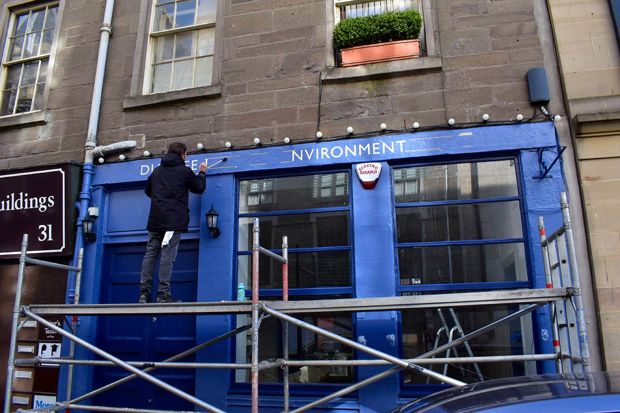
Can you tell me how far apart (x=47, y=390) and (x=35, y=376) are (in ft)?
1.01

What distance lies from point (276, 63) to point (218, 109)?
1056 mm

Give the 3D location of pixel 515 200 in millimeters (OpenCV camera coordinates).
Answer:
(2446, -73, 5938)

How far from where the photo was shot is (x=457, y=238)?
601 cm

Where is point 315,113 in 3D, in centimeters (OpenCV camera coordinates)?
(7, -125, 669)

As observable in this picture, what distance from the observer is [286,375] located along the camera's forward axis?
4980 mm

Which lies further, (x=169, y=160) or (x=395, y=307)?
(x=169, y=160)

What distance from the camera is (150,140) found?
7254 mm

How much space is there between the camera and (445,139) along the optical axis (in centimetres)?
616

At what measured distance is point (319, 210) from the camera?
6.46 meters

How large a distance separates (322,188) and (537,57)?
10.3 feet

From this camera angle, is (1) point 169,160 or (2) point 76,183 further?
(2) point 76,183

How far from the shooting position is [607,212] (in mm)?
5578

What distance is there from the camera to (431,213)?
20.2 ft

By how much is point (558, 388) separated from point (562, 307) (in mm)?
2860

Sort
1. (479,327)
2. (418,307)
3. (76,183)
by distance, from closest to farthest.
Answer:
(418,307) → (479,327) → (76,183)

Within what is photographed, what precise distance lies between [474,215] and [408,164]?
102 cm

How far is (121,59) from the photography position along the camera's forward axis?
7812 mm

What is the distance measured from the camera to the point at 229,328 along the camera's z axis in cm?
619

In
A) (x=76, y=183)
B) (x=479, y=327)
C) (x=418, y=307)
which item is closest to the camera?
(x=418, y=307)

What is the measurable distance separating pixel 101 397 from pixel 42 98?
4869mm

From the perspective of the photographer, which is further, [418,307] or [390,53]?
[390,53]

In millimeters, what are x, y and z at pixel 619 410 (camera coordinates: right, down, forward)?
(1260, 831, 2031)
